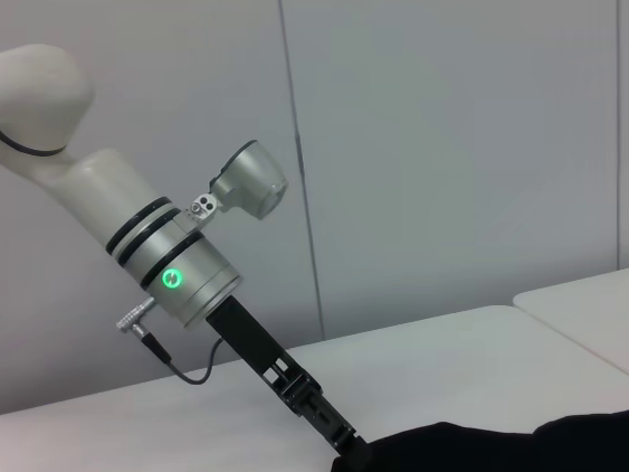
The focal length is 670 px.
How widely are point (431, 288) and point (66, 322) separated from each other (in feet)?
1.404

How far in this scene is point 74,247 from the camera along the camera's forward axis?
74.6 cm

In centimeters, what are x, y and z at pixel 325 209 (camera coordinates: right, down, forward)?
(1.3, -3.1, 78.7)

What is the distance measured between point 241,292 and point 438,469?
1.205 ft

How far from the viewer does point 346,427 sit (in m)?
0.486

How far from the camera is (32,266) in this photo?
29.30 inches

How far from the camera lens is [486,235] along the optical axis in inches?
32.75

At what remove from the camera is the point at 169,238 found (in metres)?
0.458

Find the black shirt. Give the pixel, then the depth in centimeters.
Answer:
(554, 459), 48.7 centimeters

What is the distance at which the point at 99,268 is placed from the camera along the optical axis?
75.8 cm

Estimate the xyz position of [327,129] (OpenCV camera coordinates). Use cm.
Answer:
(1.5, -12.0, 75.9)

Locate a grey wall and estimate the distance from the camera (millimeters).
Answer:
(442, 123), 779 millimeters

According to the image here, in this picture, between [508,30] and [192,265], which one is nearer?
[192,265]

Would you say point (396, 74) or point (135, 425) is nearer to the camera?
point (135, 425)

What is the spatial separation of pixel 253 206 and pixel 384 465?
0.706 feet

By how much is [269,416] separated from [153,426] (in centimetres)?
10.7

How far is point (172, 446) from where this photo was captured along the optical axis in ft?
1.934

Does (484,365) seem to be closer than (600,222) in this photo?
Yes

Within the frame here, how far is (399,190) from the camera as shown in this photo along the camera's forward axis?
2.608 ft
